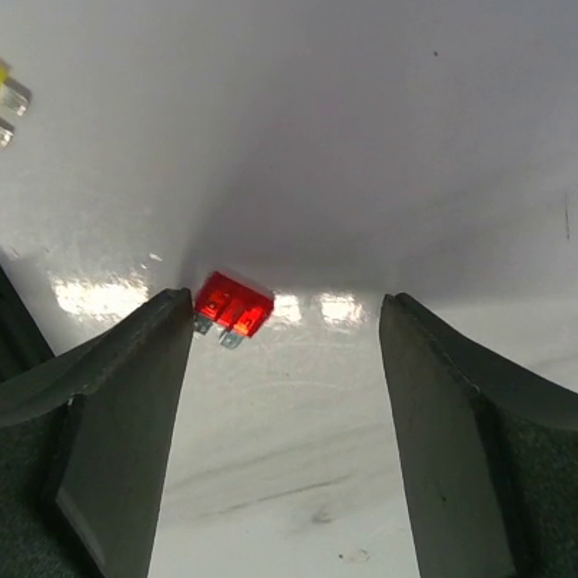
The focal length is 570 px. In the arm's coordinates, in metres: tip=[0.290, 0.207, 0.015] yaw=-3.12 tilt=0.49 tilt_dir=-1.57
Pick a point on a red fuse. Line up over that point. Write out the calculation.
Red fuse: pixel (227, 303)
Where the gripper would land: (275, 298)
Gap right in the image ≈ -0.013 m
Gap up in the image ≈ 0.000 m
Image right, in the arm's axes = (cos(yaw), sin(yaw)) = (cos(-3.12), sin(-3.12)) = (-1.000, -0.022)
Image up, in the arm's axes = (-sin(yaw), cos(yaw)) = (0.022, -1.000)
Move = gap right × image right + gap up × image up = -0.013 × (-1.000, -0.022) + 0.000 × (0.022, -1.000) = (0.013, 0.000) m
Target = tip + move = (0.290, 0.207) + (0.013, 0.000) = (0.303, 0.207) m
Length of the move = √(0.013² + 0.000²) = 0.013 m
Lined up before the move (within 0.02 m)? 0.013 < 0.02, so yes
